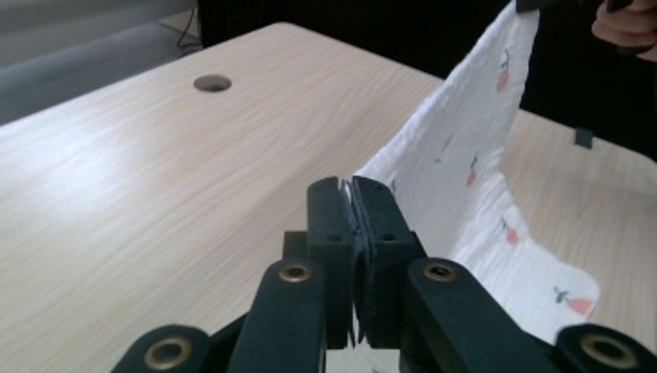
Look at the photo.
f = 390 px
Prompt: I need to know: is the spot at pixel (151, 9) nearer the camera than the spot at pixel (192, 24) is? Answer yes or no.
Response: Yes.

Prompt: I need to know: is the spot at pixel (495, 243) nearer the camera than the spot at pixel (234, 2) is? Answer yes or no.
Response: Yes.

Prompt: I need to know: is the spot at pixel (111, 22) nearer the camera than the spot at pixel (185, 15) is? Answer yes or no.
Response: Yes.

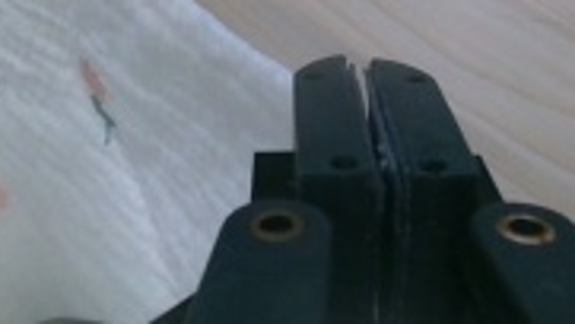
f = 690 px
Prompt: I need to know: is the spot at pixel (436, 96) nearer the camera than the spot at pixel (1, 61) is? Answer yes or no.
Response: Yes.

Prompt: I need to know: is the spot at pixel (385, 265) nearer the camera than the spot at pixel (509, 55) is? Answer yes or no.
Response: Yes.

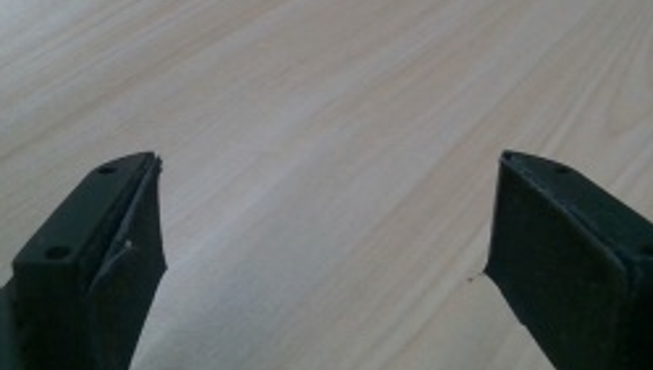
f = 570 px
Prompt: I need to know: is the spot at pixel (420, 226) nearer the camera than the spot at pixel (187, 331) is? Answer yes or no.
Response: No.

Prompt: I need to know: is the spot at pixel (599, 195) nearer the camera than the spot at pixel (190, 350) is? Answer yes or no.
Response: Yes.

